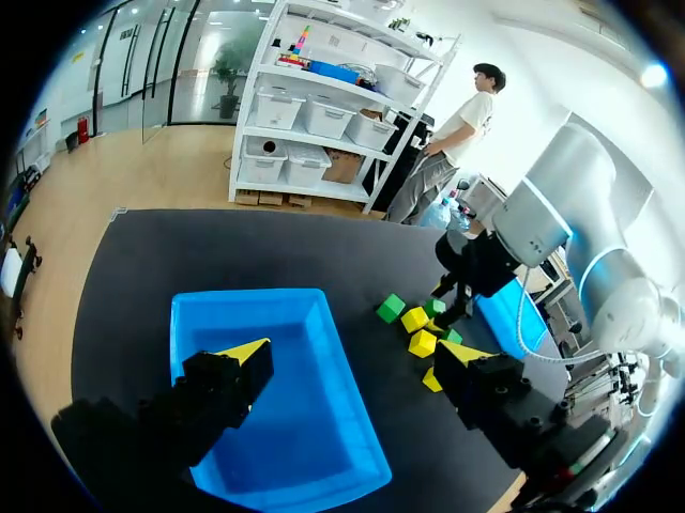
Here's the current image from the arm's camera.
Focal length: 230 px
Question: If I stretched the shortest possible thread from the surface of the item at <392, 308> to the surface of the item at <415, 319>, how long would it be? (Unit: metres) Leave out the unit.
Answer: 0.010

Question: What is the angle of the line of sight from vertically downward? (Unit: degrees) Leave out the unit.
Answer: 48

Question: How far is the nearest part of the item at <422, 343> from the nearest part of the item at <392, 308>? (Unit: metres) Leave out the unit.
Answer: 0.040

